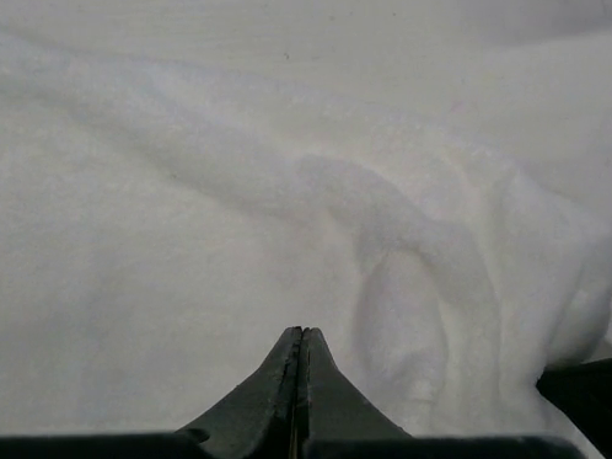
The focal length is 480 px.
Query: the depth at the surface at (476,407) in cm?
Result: 31.2
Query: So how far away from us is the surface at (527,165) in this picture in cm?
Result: 33.8
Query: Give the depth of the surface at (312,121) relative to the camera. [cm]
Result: 28.7
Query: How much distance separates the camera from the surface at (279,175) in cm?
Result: 27.8
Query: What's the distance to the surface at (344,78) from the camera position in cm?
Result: 29.6
